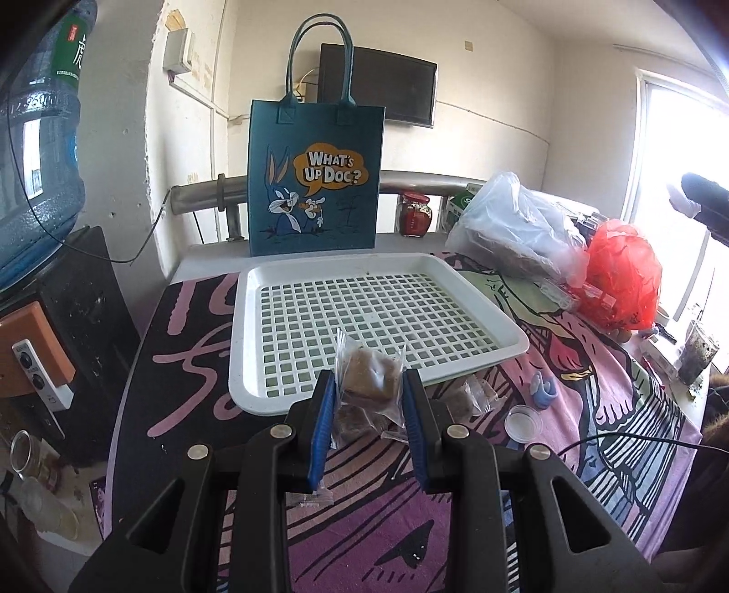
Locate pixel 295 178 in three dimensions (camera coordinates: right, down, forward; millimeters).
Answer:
(-128, -234, 465)

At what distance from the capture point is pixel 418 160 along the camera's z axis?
5.432 ft

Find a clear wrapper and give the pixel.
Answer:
(372, 377)

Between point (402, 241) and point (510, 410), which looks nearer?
point (510, 410)

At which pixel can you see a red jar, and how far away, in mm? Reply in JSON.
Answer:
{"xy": [413, 215], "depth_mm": 616}

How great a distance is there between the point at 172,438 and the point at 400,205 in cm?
62.8

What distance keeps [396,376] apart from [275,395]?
0.500ft

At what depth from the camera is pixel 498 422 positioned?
231 millimetres

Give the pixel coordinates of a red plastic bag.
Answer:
[624, 274]

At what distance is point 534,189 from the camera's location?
2.068 meters

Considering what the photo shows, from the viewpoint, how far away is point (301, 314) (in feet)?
1.090

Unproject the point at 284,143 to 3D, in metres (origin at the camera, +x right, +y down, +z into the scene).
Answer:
(-0.145, -0.288, 0.422)

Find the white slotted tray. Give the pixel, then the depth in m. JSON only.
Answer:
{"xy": [443, 274], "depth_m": 0.429}

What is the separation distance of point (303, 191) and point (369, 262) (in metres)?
0.198

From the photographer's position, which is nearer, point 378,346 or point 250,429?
point 250,429

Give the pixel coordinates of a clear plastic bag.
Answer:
[515, 224]

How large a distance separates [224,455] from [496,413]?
0.825 ft

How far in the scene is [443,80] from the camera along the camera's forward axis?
136.3 cm

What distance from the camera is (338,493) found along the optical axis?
0.171 metres

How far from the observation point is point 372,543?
13.9cm

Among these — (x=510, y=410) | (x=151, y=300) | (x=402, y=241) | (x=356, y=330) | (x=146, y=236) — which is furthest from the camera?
(x=402, y=241)

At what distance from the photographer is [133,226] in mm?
343
